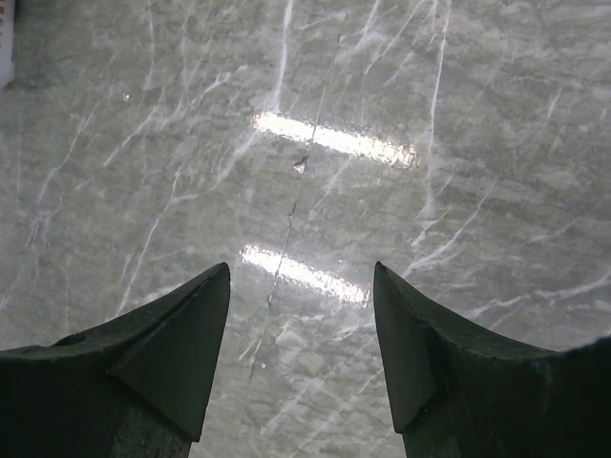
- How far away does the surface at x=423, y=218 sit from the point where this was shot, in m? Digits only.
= 0.241
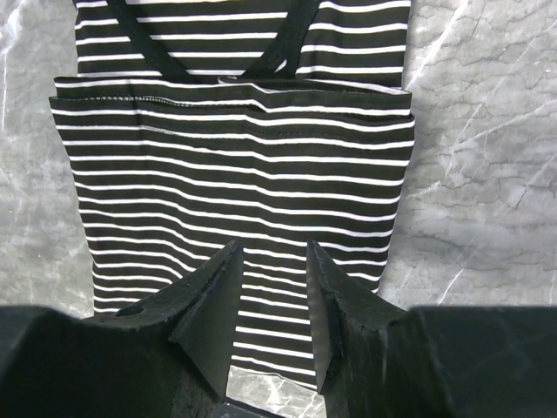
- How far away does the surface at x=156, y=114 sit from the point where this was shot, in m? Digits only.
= 0.208
